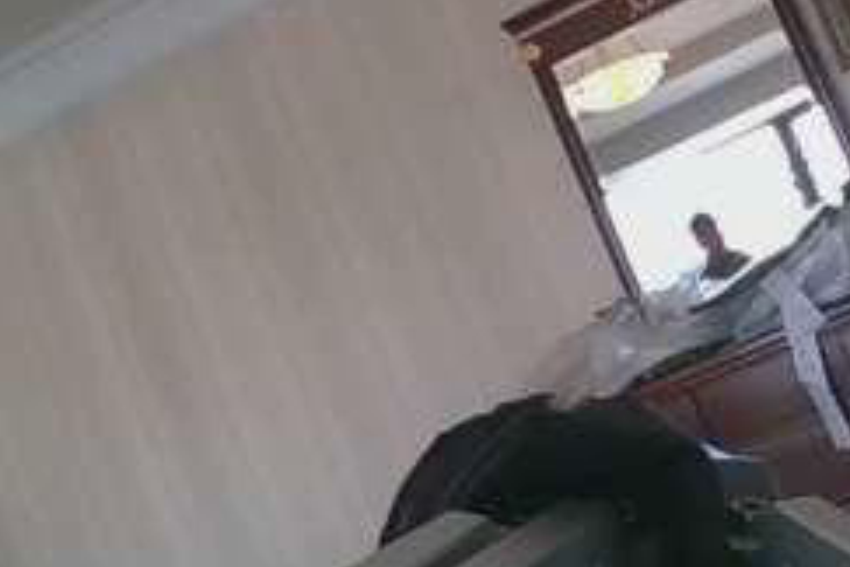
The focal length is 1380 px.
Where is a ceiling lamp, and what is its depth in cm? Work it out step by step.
Location: (617, 85)
Edge pixels: (572, 107), (666, 60)
Span in the image = sqrt((666 - 572)**2 + (107 - 60)**2) = 105 px
Real span ~ 27.6 cm
Distance = focal length * real span / span in the image = 1380 * 27.6 / 105 = 362.7 cm
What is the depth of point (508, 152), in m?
3.72
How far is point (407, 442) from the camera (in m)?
3.80
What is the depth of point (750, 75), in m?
3.50
